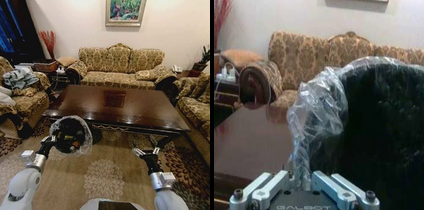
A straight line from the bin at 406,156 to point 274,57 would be 226 cm long.
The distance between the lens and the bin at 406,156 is 30 cm.
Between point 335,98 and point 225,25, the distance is 286 cm.
